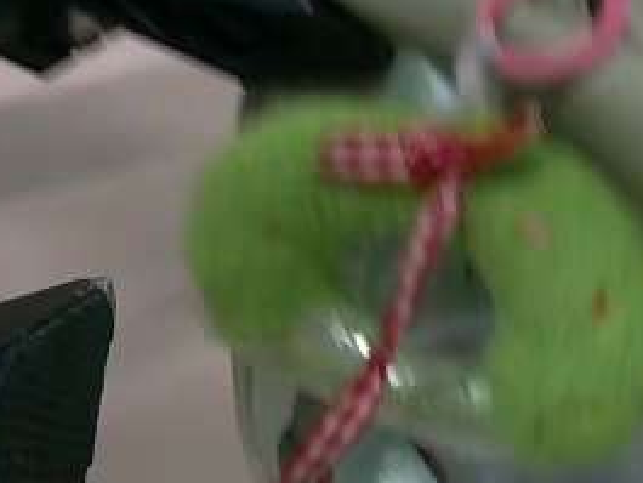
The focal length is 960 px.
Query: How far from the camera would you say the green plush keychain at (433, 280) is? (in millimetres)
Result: 131mm.
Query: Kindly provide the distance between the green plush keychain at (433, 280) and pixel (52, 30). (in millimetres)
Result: Estimated: 115mm.
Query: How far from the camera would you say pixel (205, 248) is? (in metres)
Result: I'd estimate 0.146m.
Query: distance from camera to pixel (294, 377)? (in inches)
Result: 6.0in.
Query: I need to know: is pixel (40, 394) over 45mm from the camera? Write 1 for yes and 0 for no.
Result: 1
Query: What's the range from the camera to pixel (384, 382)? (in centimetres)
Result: Depth: 13.9cm.
